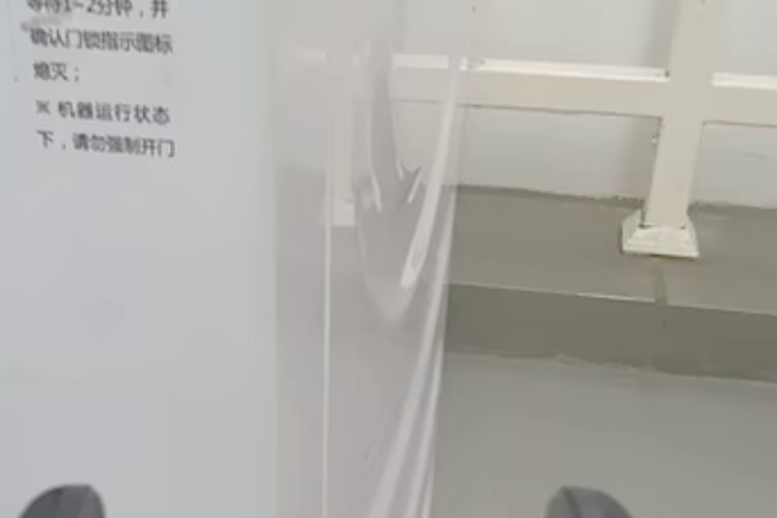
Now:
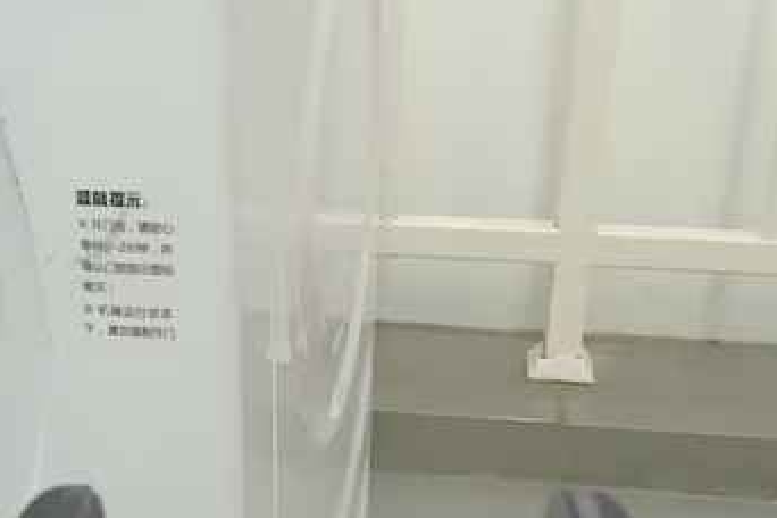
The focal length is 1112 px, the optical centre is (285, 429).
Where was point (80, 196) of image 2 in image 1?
out of view
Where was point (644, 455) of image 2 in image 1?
[752, 342]
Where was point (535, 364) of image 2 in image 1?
[631, 235]
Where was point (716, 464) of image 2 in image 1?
out of view
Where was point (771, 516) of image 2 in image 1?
out of view
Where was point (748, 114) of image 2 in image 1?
out of view
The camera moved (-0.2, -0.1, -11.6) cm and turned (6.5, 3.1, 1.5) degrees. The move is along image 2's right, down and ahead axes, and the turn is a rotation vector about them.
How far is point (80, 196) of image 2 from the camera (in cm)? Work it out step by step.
Match in image 1: out of view, so can't triangulate
Depth by eye ≈ 32.9 cm
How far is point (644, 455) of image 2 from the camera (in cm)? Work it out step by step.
Match in image 1: (752, 342)
Lens distortion: small
With the camera's turn undone = (752, 342) rotated by (-6.5, -3.1, -1.5) degrees = (681, 458)
Parallax in x = 681 - 644 = 37 px
Pixels from centre = 681 - 285 = 396 px
Depth = (focal length · move right - pixels from centre · move ahead) / parallax = (1112 · (-0.2) - 396 · (-11.6)) / 37 = (-222.4 - (-4593.6)) / 37 = 4371.2 / 37 = 118.1 cm
